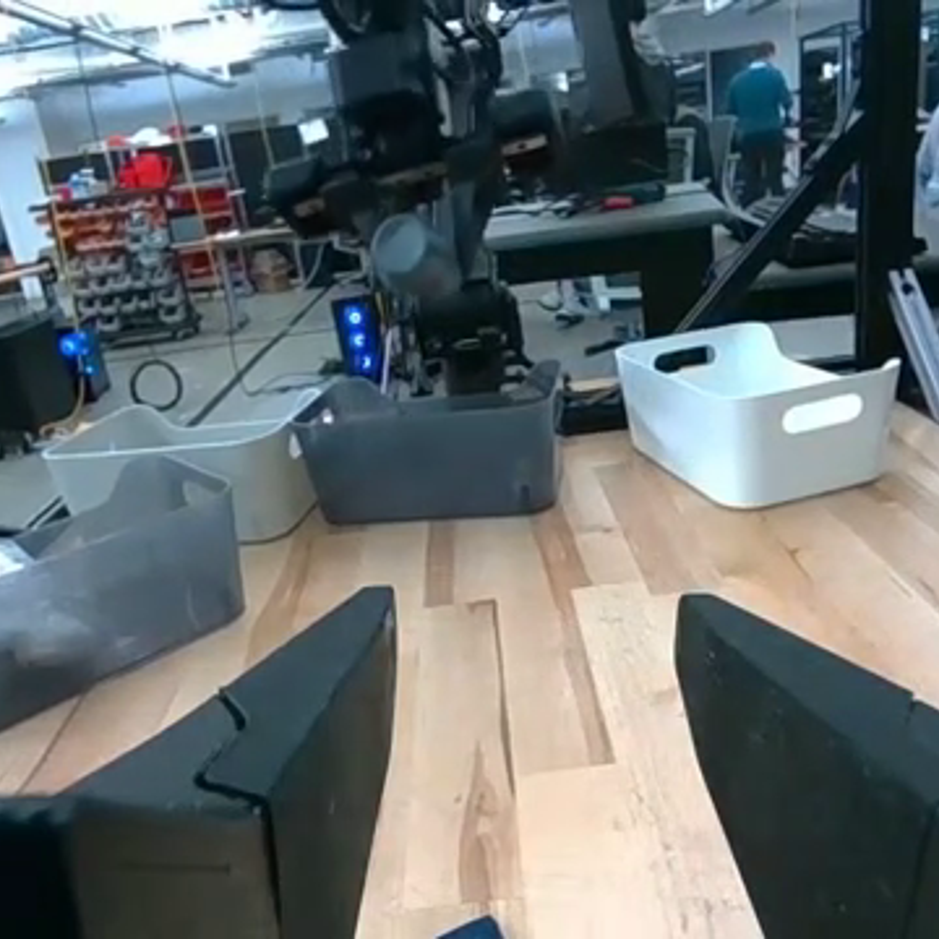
Q: Is the target, the smooth grey bin at (131, 588), left or right of where the fingers are? Use a full sentence.
A: Horizontally, the smooth grey bin at (131, 588) is offset from the gripper to the left.
Q: If we only count the gripper's forward direction, how far is the smooth grey bin at (131, 588) from the fingertips? Use a full sentence.
A: Only counting the approach direction, the smooth grey bin at (131, 588) is forward of the fingertip plane by 10.3 inches.
